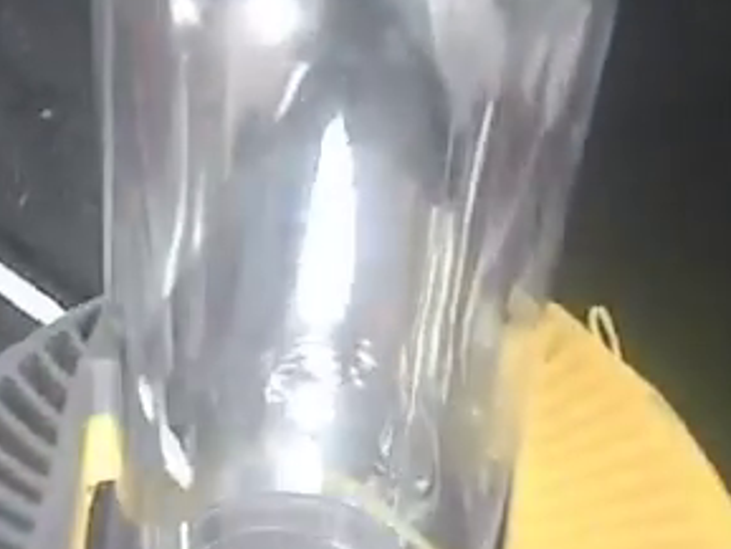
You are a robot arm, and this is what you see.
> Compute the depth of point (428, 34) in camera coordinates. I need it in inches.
about 3.9 in
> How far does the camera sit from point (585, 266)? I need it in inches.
about 6.8 in
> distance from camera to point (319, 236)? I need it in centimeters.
about 10.4 cm
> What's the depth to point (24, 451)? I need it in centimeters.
about 10.5 cm
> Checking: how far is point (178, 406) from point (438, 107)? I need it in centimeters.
about 3.8 cm
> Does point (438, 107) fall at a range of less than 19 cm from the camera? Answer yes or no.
yes
